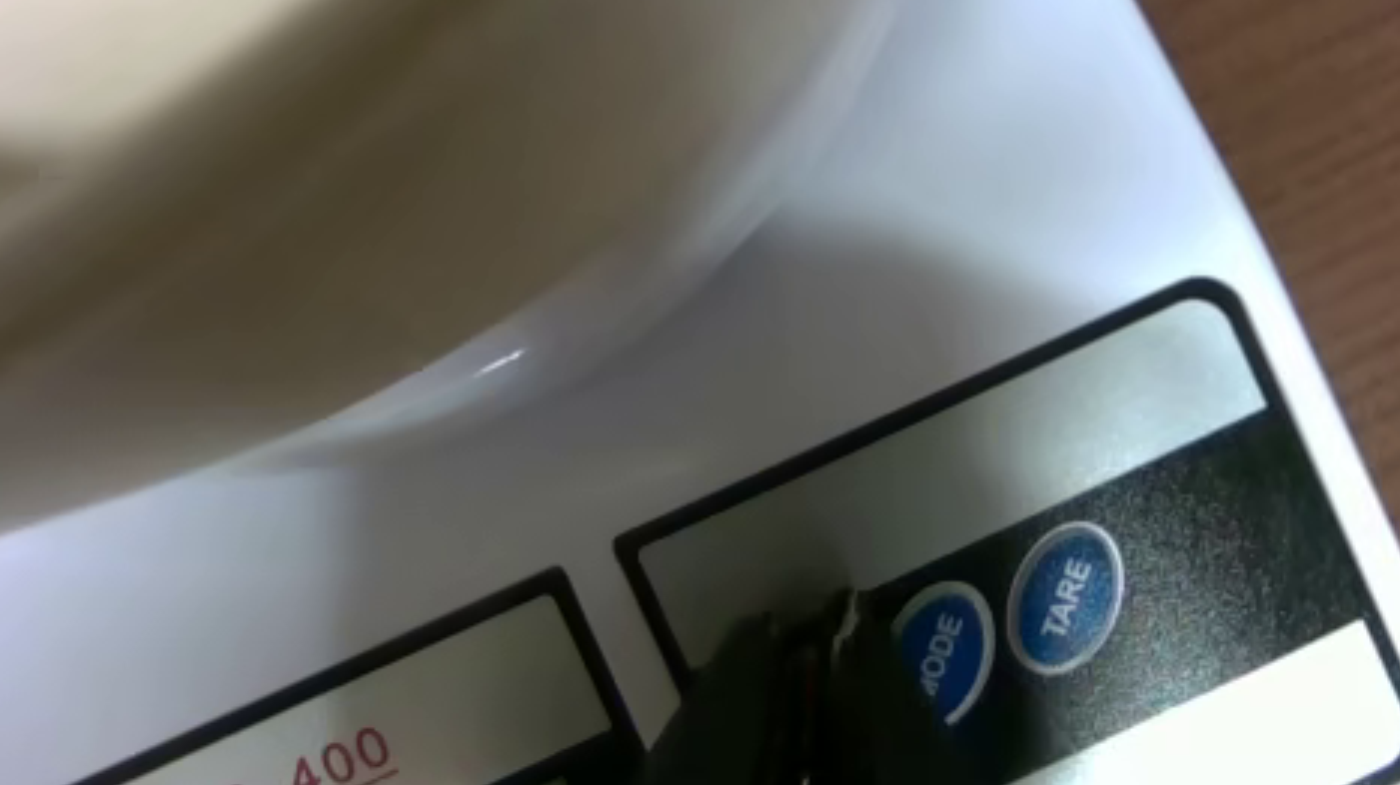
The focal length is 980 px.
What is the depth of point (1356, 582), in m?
0.097
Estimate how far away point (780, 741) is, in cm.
8.2
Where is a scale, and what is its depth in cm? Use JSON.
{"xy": [975, 411], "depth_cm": 9.7}
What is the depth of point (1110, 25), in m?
0.102
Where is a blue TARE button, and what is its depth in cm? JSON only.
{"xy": [1068, 585], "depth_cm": 9.7}
